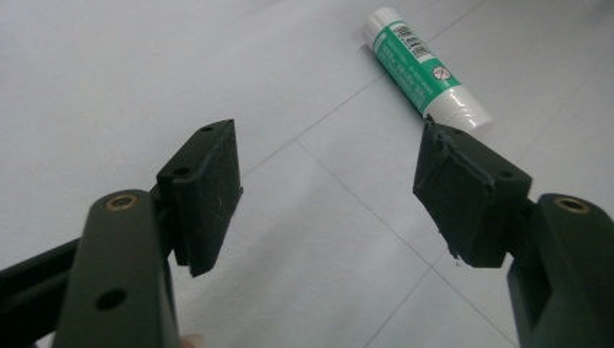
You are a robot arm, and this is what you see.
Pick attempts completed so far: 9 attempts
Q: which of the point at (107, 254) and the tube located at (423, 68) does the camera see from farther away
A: the tube located at (423, 68)
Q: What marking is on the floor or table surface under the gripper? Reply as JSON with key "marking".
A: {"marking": "thin dark straight lines crossing a pale surface"}
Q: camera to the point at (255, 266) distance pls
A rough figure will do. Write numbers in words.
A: fourteen centimetres
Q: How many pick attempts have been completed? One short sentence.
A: 9 pick attempts have been completed.
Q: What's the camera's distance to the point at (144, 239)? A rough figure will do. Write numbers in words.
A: seven centimetres
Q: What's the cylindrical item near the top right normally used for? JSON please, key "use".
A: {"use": "gluing paper and similar light materials"}
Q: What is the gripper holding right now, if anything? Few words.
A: Nothing, the jaws are open
